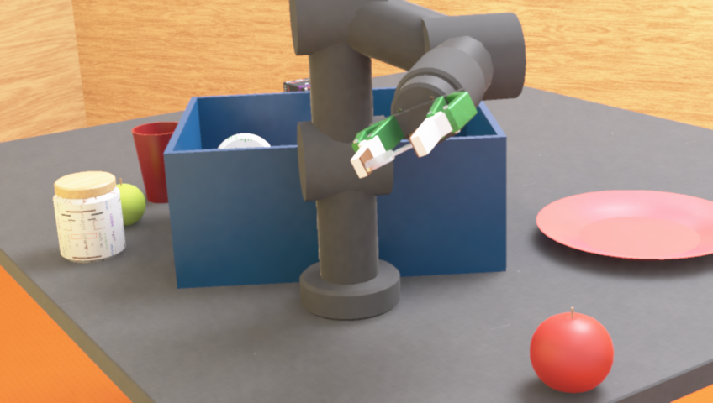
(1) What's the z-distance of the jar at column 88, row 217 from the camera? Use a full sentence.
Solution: The estimated depth of the jar at column 88, row 217 from the camera is 1.37 m.
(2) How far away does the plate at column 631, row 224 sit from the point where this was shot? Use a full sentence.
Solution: The distance from the camera to the plate at column 631, row 224 is 1.44 m.
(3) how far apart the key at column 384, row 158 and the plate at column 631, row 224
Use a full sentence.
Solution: From the key at column 384, row 158 to the plate at column 631, row 224 it is 0.66 m.
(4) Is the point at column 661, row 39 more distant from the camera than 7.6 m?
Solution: No
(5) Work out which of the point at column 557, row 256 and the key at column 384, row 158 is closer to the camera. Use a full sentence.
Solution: From the camera's viewpoint, the closer of the point at column 557, row 256 and the key at column 384, row 158 is the key at column 384, row 158.
